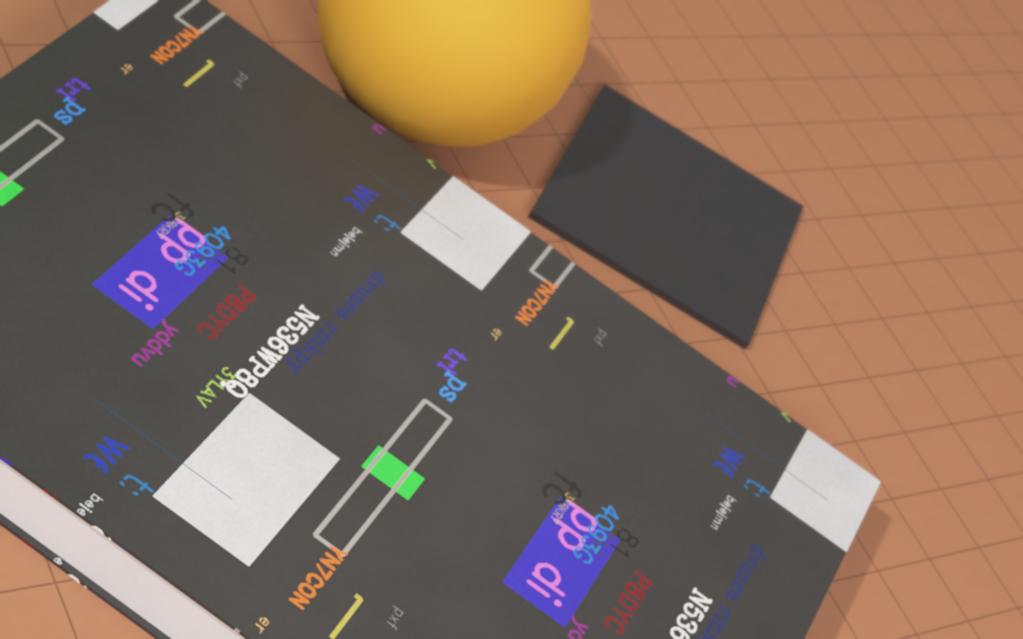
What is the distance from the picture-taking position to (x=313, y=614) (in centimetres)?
36.9

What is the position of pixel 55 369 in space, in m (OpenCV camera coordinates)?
(-0.086, 0.009, 0.380)

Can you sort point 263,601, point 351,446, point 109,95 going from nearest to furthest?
point 263,601 → point 351,446 → point 109,95

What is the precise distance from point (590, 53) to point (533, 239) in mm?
103

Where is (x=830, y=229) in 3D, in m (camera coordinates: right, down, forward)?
(0.086, -0.024, 0.543)

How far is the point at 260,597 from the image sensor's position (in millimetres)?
366

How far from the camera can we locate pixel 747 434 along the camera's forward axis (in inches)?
17.73

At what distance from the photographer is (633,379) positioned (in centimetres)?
44.6

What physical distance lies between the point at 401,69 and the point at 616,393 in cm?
8.9

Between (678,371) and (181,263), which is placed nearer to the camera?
(181,263)

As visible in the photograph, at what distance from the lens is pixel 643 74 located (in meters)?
0.553

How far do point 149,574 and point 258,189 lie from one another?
0.335 ft

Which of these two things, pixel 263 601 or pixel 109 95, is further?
pixel 109 95

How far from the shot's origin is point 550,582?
1.306 ft

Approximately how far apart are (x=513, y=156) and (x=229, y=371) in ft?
0.433

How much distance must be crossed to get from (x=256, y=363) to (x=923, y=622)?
0.167 meters

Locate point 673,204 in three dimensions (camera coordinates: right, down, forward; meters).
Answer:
(0.041, -0.029, 0.517)

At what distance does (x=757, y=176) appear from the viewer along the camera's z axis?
1.787 ft

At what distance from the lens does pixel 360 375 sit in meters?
0.412

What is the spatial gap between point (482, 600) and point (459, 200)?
0.109m

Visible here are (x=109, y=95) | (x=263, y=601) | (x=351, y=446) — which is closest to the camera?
(x=263, y=601)

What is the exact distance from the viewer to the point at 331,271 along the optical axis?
0.428m
